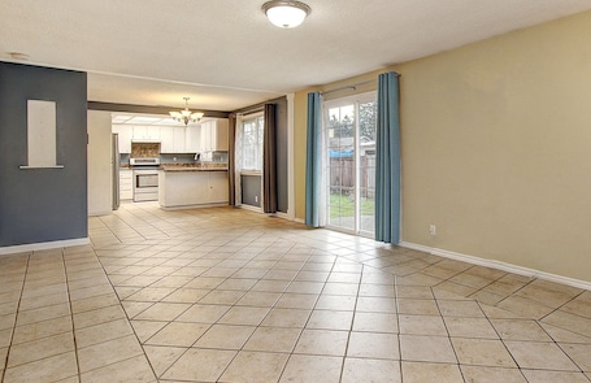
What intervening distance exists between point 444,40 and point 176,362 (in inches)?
146

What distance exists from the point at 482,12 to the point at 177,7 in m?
2.61

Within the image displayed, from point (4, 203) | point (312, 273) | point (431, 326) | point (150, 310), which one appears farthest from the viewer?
point (4, 203)

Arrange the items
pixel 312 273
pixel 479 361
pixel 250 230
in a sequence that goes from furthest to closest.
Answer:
pixel 250 230 → pixel 312 273 → pixel 479 361

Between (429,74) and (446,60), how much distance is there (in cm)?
27

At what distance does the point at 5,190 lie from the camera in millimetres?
5010

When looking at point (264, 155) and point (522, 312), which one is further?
point (264, 155)

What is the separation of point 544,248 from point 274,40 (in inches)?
136

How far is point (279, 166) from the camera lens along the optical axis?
7452 millimetres

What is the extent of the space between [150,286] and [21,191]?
9.09 feet

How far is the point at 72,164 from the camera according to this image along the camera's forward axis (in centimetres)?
534

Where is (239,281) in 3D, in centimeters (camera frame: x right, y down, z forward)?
(-51, 85, 361)

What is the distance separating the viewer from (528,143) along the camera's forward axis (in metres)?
3.26

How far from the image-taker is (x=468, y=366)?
1.95 meters

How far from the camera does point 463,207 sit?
3914 mm

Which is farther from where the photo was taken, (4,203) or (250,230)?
(250,230)

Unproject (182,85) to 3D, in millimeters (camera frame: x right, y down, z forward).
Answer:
(-1873, -1824, 6319)

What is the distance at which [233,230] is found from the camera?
6.22 metres

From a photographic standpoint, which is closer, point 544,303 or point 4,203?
point 544,303

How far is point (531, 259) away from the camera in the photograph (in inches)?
130

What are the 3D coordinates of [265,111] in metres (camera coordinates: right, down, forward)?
(-0.57, -1.67, 7.48)

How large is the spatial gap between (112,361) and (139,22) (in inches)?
113

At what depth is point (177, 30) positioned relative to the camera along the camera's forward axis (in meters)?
3.68
